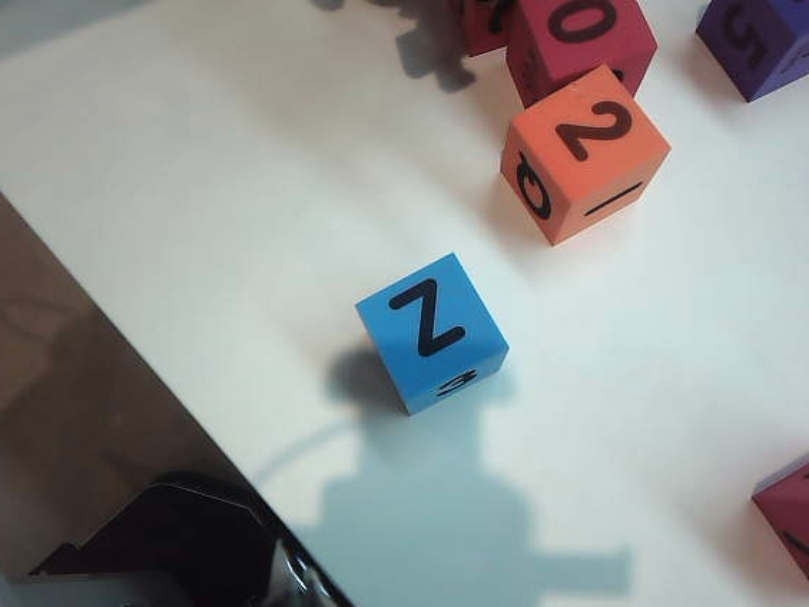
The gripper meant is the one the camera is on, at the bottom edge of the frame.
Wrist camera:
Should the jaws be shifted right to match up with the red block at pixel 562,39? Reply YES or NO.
YES.

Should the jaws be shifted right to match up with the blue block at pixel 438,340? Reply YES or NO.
YES.

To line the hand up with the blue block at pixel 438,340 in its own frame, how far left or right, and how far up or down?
Right: 3.9 centimeters, down: 6.3 centimeters.

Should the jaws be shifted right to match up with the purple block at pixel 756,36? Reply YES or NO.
YES.

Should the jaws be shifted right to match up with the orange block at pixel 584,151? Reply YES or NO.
YES.

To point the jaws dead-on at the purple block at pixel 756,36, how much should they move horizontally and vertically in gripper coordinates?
Right: 19.3 centimeters, up: 4.3 centimeters.

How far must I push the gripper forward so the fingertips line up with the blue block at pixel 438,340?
About 17.7 centimeters.

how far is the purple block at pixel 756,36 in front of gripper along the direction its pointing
About 28.4 centimeters.

